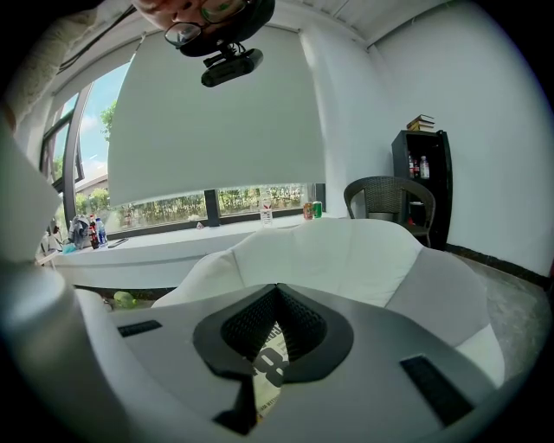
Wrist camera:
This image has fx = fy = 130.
From where the picture was taken, the windowsill @ column 173, row 240 is about 60.3 cm away.
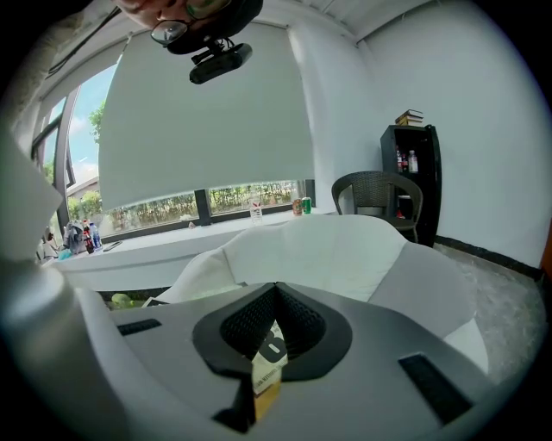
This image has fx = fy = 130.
From where the picture was taken, the wicker chair @ column 375, row 199 is about 78.5 cm away.
